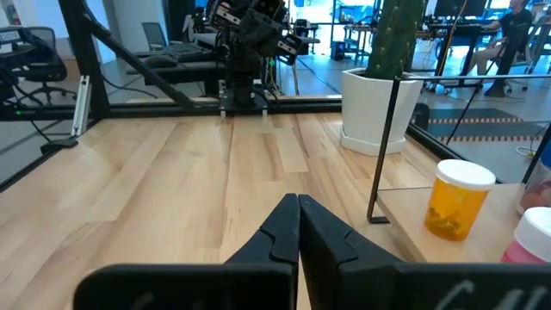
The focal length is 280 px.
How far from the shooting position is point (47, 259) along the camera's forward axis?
0.298 meters

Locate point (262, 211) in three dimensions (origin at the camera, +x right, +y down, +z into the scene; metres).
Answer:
(-0.014, 0.073, 0.374)

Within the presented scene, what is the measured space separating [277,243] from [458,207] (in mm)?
243

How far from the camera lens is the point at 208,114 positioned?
737 millimetres

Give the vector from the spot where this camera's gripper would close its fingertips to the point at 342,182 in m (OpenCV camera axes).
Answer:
(0.098, 0.022, 0.328)

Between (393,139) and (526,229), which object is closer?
(526,229)

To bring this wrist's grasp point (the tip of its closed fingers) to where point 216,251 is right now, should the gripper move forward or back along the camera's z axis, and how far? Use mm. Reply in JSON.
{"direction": "forward", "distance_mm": 202}

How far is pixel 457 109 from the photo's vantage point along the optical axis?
320.5cm

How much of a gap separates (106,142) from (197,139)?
0.190 m

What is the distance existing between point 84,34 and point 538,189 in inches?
32.49

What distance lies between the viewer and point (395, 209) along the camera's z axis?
30.6cm

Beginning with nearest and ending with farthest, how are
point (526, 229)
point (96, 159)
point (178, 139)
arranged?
point (526, 229) → point (96, 159) → point (178, 139)

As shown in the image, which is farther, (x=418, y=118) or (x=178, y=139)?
(x=418, y=118)

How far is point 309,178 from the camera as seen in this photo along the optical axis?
450mm

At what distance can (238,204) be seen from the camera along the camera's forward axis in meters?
0.388

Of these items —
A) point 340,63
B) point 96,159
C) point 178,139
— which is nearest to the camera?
point 96,159

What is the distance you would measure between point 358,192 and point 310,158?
0.408 feet

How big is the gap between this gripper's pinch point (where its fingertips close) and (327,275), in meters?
0.043

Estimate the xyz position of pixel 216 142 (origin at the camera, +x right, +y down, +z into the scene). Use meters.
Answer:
(-0.117, -0.030, 0.576)

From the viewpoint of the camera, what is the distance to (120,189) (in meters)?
0.418

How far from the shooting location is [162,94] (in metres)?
0.791

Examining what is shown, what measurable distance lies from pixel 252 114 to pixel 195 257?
0.497 meters

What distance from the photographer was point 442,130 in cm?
265.2

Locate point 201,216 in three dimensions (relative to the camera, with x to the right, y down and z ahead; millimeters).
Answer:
(-94, 77, 363)

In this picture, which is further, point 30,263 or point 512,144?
point 512,144

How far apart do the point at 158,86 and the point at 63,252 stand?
1.566 ft

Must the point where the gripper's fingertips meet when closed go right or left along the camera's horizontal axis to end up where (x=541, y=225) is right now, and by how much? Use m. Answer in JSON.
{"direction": "right", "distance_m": 0.161}
